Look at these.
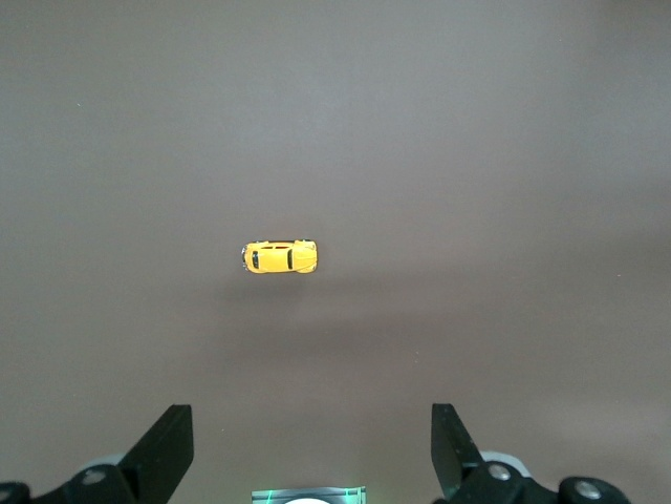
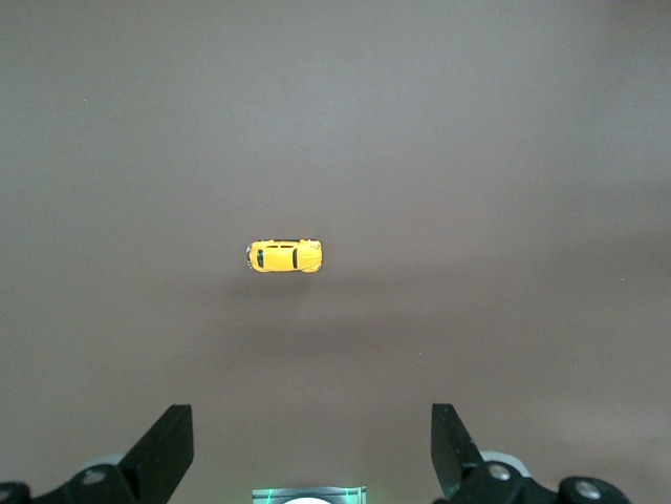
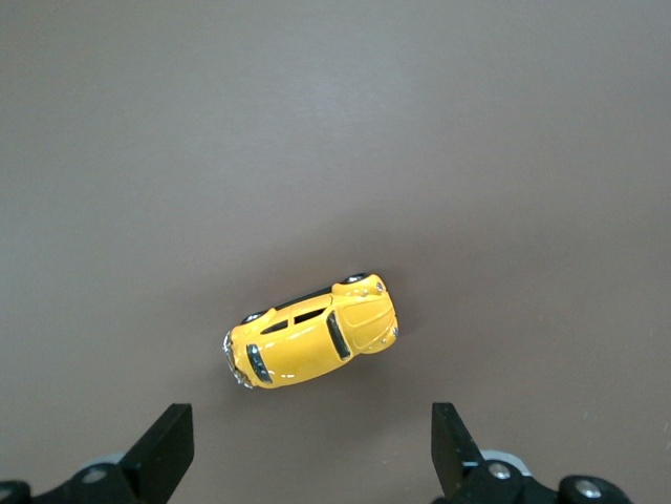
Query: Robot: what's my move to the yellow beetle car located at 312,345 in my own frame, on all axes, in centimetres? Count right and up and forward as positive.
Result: [-0.5, 0.5, 7.0]
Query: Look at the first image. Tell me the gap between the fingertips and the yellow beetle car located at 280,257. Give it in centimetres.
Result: 43.0
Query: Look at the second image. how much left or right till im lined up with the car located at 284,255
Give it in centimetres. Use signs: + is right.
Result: -6.8
